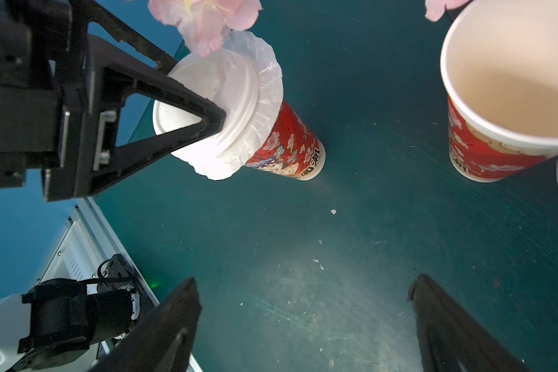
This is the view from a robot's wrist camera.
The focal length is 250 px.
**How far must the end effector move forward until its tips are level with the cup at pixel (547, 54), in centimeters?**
8.8 cm

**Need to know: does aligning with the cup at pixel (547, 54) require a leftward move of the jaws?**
no

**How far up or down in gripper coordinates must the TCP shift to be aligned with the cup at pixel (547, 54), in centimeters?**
up: 7.4 cm

